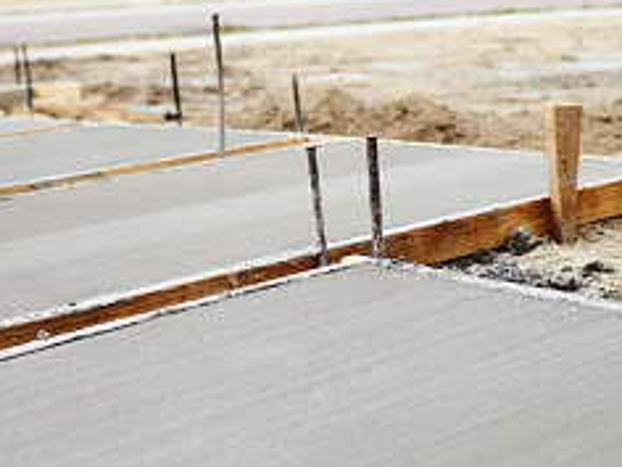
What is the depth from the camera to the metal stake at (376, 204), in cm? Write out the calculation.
Edges: (371, 135), (378, 259)
Real span parallel to the image plane ≈ 37.0 cm
Apparent span = √((378 − 371)² + (259 − 135)²) = 124 px
Focal length ≈ 1150 px
Depth = focal length × real span / apparent span = 1150 × 37.0 / 124 = 343.1 cm
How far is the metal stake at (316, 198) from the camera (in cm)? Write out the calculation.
Edges: (311, 144), (323, 266)
Real span parallel to the image plane ≈ 38.1 cm
Apparent span = √((323 − 311)² + (266 − 144)²) = 123 px
Depth = focal length × real span / apparent span = 1150 × 38.1 / 123 = 356.2 cm
